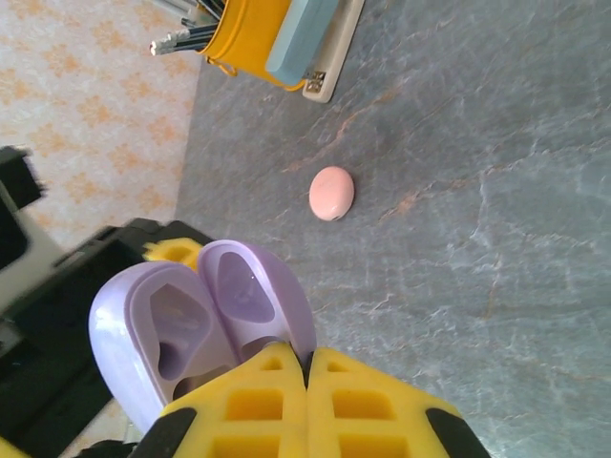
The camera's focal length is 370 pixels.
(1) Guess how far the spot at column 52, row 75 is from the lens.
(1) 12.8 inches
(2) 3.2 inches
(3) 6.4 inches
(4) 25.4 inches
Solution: (4) 25.4 inches
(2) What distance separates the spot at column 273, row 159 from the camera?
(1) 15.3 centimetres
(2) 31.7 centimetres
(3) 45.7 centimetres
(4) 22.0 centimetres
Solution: (3) 45.7 centimetres
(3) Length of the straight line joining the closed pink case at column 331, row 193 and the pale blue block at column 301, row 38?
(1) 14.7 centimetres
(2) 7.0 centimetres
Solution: (1) 14.7 centimetres
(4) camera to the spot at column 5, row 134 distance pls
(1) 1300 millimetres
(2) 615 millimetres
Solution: (2) 615 millimetres
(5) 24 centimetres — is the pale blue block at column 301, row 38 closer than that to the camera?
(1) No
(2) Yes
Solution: (1) No
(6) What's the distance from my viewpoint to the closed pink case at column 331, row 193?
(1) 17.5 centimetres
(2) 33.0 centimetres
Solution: (2) 33.0 centimetres
